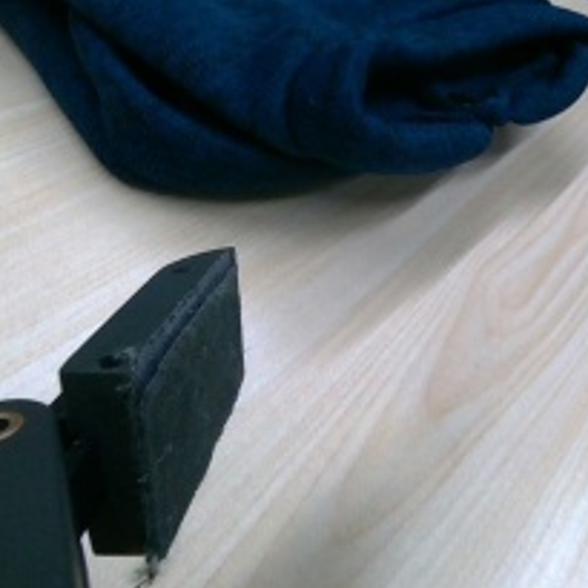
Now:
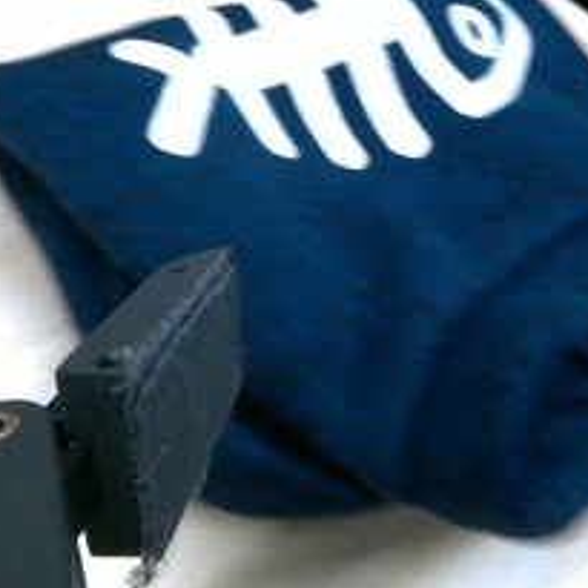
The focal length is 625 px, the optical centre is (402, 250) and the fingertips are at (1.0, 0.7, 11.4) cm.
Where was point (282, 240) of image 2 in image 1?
out of view
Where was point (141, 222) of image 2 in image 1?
out of view
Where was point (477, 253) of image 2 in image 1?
[350, 25]
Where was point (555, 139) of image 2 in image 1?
out of view
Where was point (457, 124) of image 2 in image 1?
out of view
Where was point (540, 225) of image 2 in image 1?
[400, 12]
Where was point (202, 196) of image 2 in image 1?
out of view
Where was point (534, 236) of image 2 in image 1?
[395, 18]
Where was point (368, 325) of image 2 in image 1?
[262, 45]
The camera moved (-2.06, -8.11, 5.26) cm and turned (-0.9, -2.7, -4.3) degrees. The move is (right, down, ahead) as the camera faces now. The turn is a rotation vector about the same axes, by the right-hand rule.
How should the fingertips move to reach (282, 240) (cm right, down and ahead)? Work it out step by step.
Match in image 1: out of view, so can't triangulate
Estimated depth ≈ 13.6 cm
Right of the camera = (x − centre x) × depth / focal length = (282 − 402) × 13.6 / 625 = -2.6 cm
Down from the camera = (y − centre y) × depth / focal length = (240 − 250) × 13.6 / 625 = -0.2 cm
Offset = (right, down, depth) − fingertips = (-2.6, -0.2, 13.6) − (1.0, 0.7, 11.4) = (-3.6, -0.9, 2.2) cm
Between the fingers? no
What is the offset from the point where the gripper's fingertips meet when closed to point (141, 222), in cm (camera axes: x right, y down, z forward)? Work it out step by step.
Match in image 1: out of view, so can't triangulate
Estimated depth ≈ 12.6 cm
Right of the camera = (x − centre x) × depth / focal length = (141 − 402) × 12.6 / 625 = -5.3 cm
Down from the camera = (y − centre y) × depth / focal length = (222 − 250) × 12.6 / 625 = -0.6 cm
Offset = (right, down, depth) − fingertips = (-5.3, -0.6, 12.6) − (1.0, 0.7, 11.4) = (-6.3, -1.3, 1.2) cm
Between the fingers? no
